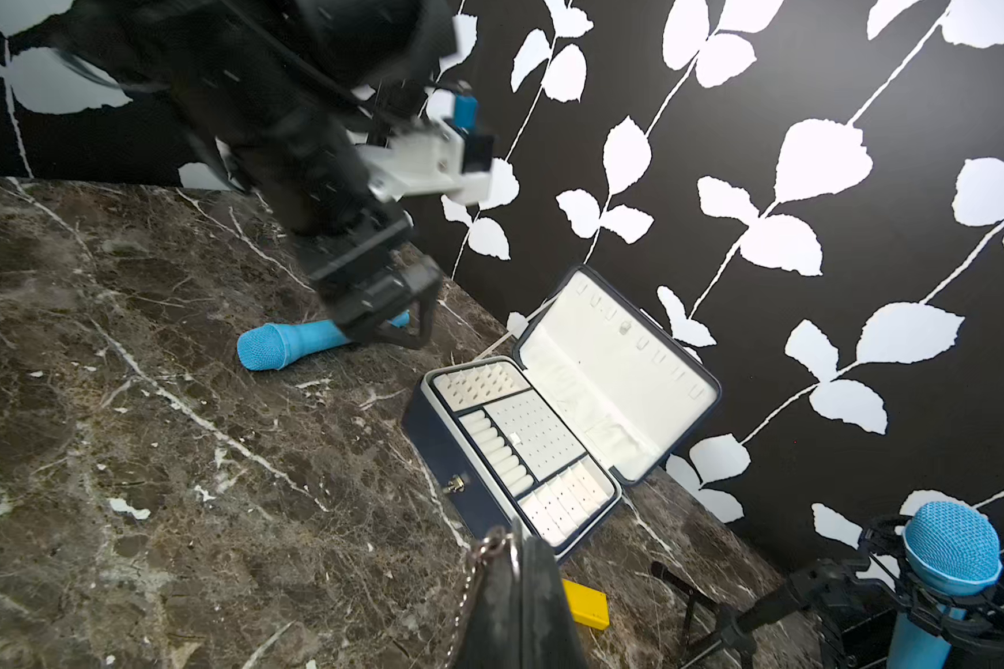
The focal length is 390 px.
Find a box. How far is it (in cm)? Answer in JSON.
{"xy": [538, 430], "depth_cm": 47.0}
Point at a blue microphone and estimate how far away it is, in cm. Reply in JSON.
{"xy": [953, 550], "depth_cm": 27.2}
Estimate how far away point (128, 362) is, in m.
0.369
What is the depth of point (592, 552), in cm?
46.5
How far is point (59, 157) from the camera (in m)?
0.503
